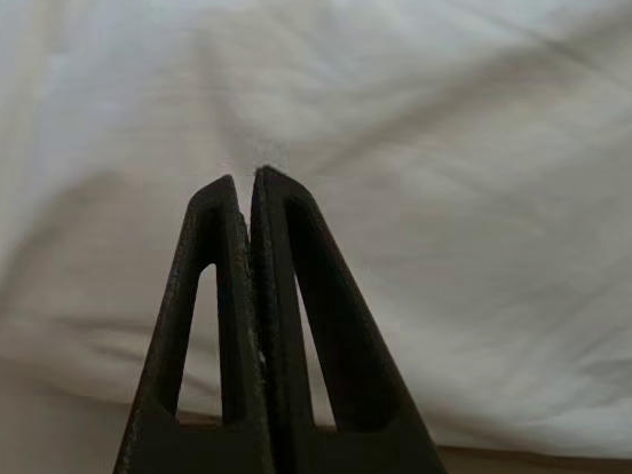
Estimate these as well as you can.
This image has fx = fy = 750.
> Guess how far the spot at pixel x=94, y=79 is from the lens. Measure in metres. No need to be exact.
0.37 metres
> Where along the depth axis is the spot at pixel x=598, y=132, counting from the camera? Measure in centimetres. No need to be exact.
38 centimetres
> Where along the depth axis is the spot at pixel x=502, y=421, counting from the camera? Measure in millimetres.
453 millimetres
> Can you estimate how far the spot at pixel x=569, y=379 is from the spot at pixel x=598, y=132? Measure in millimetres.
144 millimetres
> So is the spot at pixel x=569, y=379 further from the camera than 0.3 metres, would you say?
Yes
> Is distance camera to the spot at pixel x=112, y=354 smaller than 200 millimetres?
No
